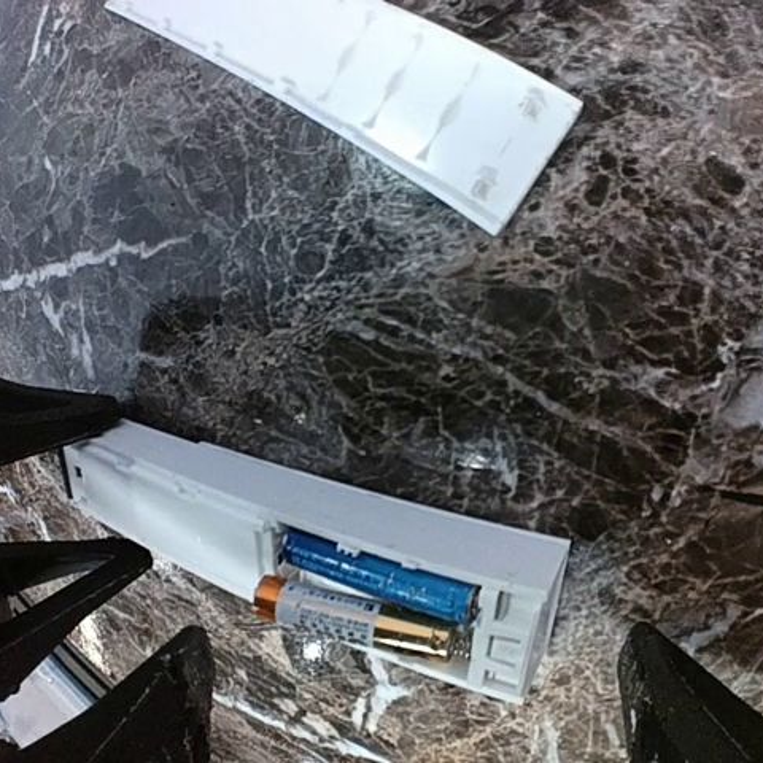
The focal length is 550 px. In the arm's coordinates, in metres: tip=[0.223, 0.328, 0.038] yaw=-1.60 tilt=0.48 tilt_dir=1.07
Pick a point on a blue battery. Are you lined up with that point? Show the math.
Blue battery: at (441, 596)
Spot straight below the gripper: (427, 644)
Offset right in the picture ≈ 0.002 m
Offset up in the picture ≈ 0.011 m
Picture right, in the arm's axes = (cos(yaw), sin(yaw)) = (cos(-1.60), sin(-1.60)) = (-0.029, -1.000)
Picture up, in the arm's axes = (-sin(yaw), cos(yaw)) = (1.000, -0.029)
Move = offset right · picture right + offset up · picture up = 0.002 · (-0.029, -1.000) + 0.011 · (1.000, -0.029) = (0.011, -0.002) m
New position = tip + move = (0.223, 0.328) + (0.011, -0.002) = (0.234, 0.326) m
Length of the move = √(0.011² + (-0.002)²) = 0.011 m
Lined up (within 0.02 m)? 0.011 < 0.02, so yes
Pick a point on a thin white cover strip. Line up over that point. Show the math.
Thin white cover strip: at (466, 123)
Spot straight below the gripper: (427, 644)
Offset right in the picture ≈ -0.001 m
Offset up in the picture ≈ 0.097 m
Picture right, in the arm's axes = (cos(yaw), sin(yaw)) = (cos(-1.60), sin(-1.60)) = (-0.029, -1.000)
Picture up, in the arm's axes = (-sin(yaw), cos(yaw)) = (1.000, -0.029)
Move = offset right · picture right + offset up · picture up = -0.001 · (-0.029, -1.000) + 0.097 · (1.000, -0.029) = (0.097, -0.002) m
New position = tip + move = (0.223, 0.328) + (0.097, -0.002) = (0.320, 0.326) m
Length of the move = √(0.097² + (-0.002)²) = 0.097 m
Lined up already (within 0.02 m)? 0.097 ≥ 0.02, so no
